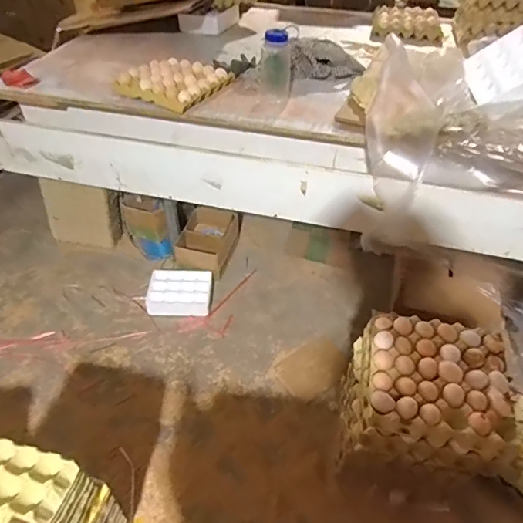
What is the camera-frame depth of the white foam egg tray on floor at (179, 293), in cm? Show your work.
Edges: (146, 293), (212, 293)
Real size parallel to the image plane ≈ 26.5 cm
Size in pixels = 212 - 146 = 66 px
Focal length ≈ 430 px
Depth = focal length · real size / size in pixels = 430 · 26.5 / 66 = 172.7 cm
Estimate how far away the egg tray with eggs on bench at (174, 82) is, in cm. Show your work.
Edges: (113, 87), (234, 76)
Real size parallel to the image plane ≈ 39.2 cm
Size in pixels = √((234 - 113)² + (87 - 76)²) = 121 px
Depth = focal length · real size / size in pixels = 430 · 39.2 / 121 = 139.3 cm
